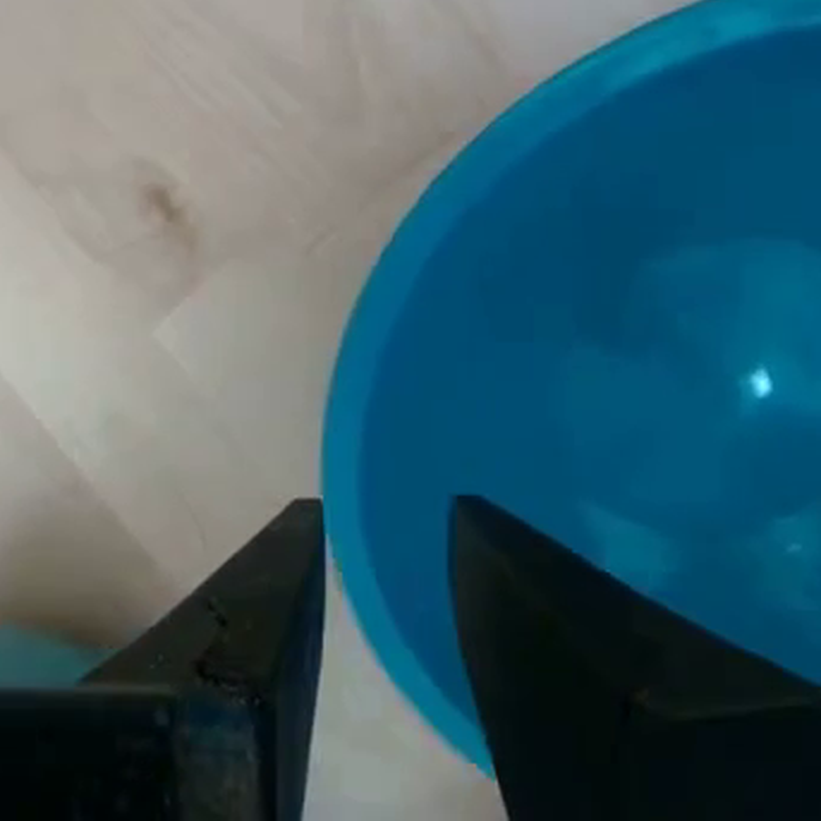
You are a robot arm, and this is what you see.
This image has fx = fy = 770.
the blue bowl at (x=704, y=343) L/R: right
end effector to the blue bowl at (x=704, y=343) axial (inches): 2.6
